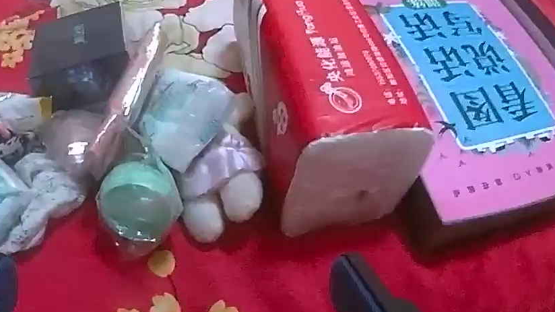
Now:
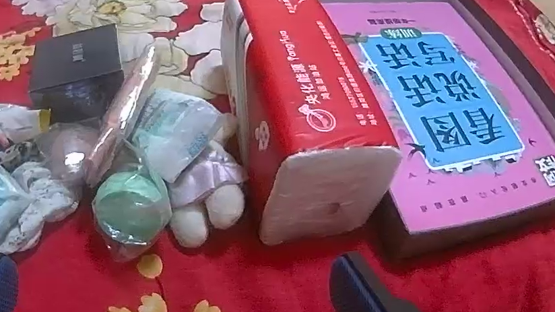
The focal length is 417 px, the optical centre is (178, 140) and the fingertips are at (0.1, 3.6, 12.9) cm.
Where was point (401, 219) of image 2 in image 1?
[432, 205]
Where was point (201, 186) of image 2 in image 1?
[214, 175]
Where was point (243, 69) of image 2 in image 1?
[257, 46]
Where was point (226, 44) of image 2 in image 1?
[239, 18]
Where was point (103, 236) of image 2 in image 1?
[109, 233]
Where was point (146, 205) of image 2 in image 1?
[154, 199]
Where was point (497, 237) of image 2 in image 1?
[532, 223]
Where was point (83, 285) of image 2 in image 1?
[89, 285]
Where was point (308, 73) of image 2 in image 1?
[328, 47]
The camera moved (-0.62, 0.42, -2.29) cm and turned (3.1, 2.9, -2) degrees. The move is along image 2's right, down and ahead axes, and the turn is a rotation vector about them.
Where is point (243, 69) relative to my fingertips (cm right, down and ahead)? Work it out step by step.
Same point in image 1: (257, 46)
Lens distortion: small
Without the rotation = (257, 46) rotated by (-3.1, -2.9, 2) degrees = (237, 73)
Shift in x = 237 - 243 = -6 px, too small to triangulate
Estimated depth ≈ 26.8 cm
Right of the camera = (x - centre x) * depth / focal length = (243 - 178) * 26.8 / 417 = 4.2 cm
Down from the camera = (y - centre y) * depth / focal length = (69 - 140) * 26.8 / 417 = -4.6 cm
From the fingertips = (right, down, depth) - fingertips = (4.2, -4.6, 26.8) - (0.1, 3.6, 12.9) = (4.1, -8.2, 13.9) cm
Between the fingers? no
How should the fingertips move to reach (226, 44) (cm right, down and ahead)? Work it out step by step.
Same point in image 1: (239, 18)
Lens distortion: small
Without the rotation = (239, 18) rotated by (-3.1, -2.9, 2) degrees = (221, 45)
Shift in x = 221 - 226 = -5 px, too small to triangulate
Estimated depth ≈ 32.4 cm
Right of the camera ≈ 3.8 cm
Down from the camera ≈ -7.7 cm
From the fingertips = (right, down, depth) - fingertips = (3.8, -7.7, 32.4) - (0.1, 3.6, 12.9) = (3.7, -11.3, 19.5) cm
Between the fingers? no
